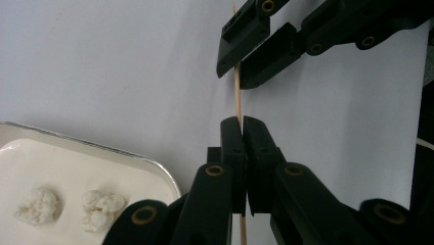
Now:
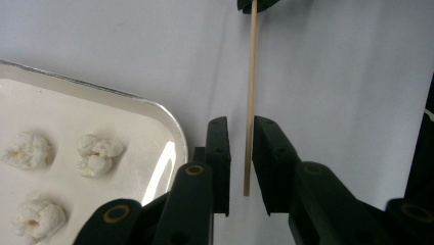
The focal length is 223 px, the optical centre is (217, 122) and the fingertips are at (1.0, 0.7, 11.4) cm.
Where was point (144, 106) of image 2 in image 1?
[144, 164]
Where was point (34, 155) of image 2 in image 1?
[43, 211]
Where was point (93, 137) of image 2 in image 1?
[97, 193]
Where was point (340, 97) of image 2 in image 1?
[327, 146]
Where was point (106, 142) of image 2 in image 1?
[109, 198]
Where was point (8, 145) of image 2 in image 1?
[21, 201]
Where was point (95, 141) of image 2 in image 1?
[99, 197]
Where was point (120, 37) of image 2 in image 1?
[125, 99]
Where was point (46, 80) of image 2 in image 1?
[59, 140]
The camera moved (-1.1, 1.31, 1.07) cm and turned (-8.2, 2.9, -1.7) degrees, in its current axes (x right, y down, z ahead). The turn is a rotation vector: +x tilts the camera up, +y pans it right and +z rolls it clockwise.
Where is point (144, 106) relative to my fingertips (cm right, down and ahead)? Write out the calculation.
Match in image 1: (144, 164)
Lens distortion: small
Without the rotation = (144, 164) rotated by (8.2, -2.9, 1.7) degrees = (132, 130)
Disparity in y = 130 − 106 = 24 px
Pixels from centre = 130 − 122 = 8 px
Depth = (focal length × move down − pixels from centre × move ahead) ÷ disparity = (223 × 1.31 − 8 × 1.07) ÷ 24 = (292.13 − 8.56) ÷ 24 = 283.57 ÷ 24 = 11.8 cm
Right of the camera = (x − centre x) × depth ÷ focal length = (144 − 217) × 11.8 ÷ 223 = -3.9 cm
Down from the camera = (y − centre y) × depth ÷ focal length = (106 − 122) × 11.8 ÷ 223 = -0.8 cm
Offset = (right, down, depth) − fingertips = (-3.9, -0.8, 11.8) − (1.0, 0.7, 11.4) = (-4.9, -1.5, 0.4) cm
Between the fingers? maybe
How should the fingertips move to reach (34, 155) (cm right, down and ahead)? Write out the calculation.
Match in image 1: (43, 211)
Lens distortion: small
Without the rotation = (43, 211) rotated by (8.2, -2.9, 1.7) degrees = (30, 173)
Disparity in y = 173 − 155 = 18 px
Pixels from centre = 173 − 122 = 51 px
Depth = (focal length × move down − pixels from centre × move ahead) ÷ disparity = (223 × 1.31 − 51 × 1.07) ÷ 18 = (292.13 − 54.57) ÷ 18 = 237.56 ÷ 18 = 13.2 cm
Right of the camera ≈ -11.0 cm
Down from the camera ≈ 2.0 cm
Offset = (right, down, depth) − fingertips = (-11.0, 2.0, 13.2) − (1.0, 0.7, 11.4) = (-12.0, 1.3, 1.8) cm
Between the fingers? no
